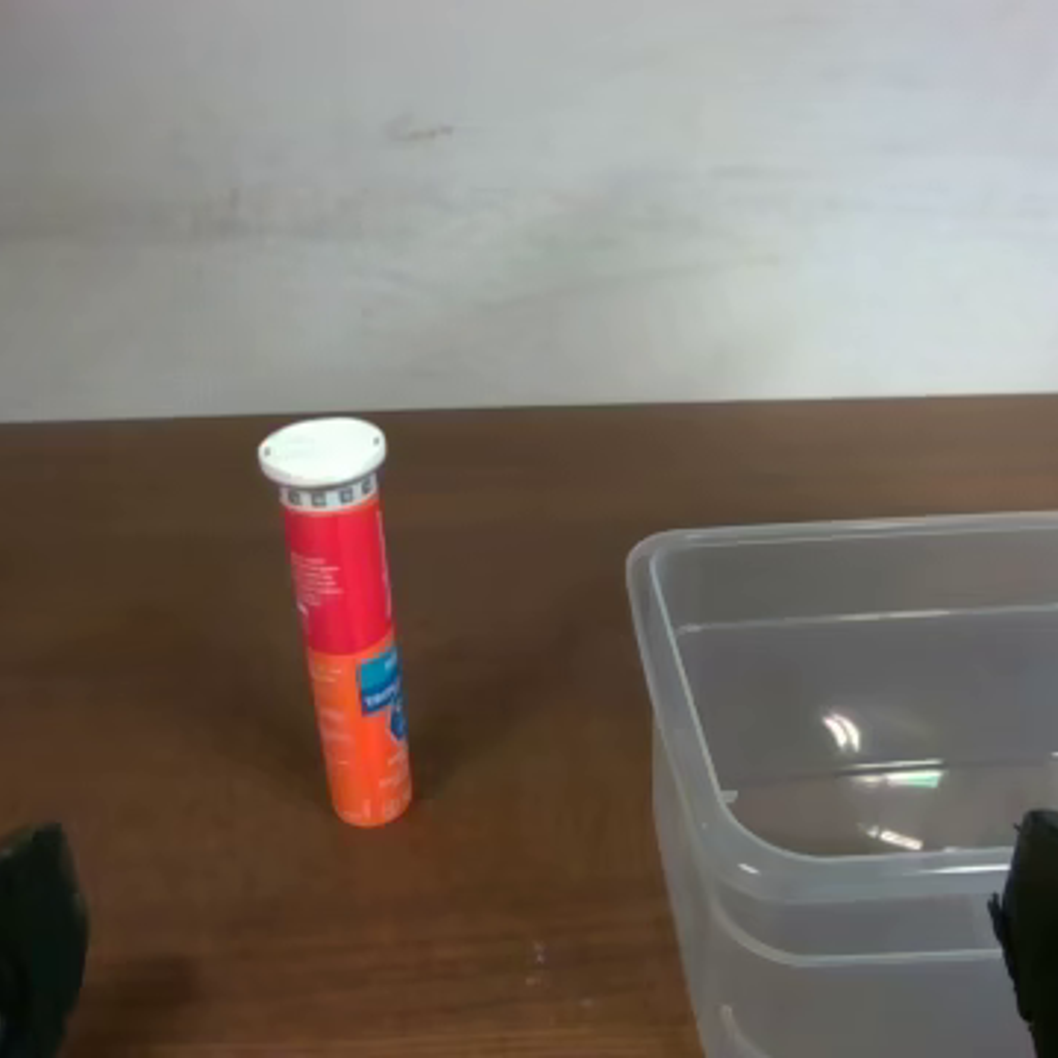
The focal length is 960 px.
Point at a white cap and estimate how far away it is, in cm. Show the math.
Position in the image: (318, 454)
Edge pixels: (260, 452), (383, 452)
Apparent size = 383 − 260 = 123 px
Actual size ≈ 3.4 cm
Depth = focal length × actual size ÷ apparent size = 960 × 3.4 ÷ 123 = 26.5 cm
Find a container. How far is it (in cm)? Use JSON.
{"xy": [933, 674], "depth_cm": 32.3}
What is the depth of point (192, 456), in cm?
57.3
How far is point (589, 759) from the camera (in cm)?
35.3
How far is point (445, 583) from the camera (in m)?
0.45
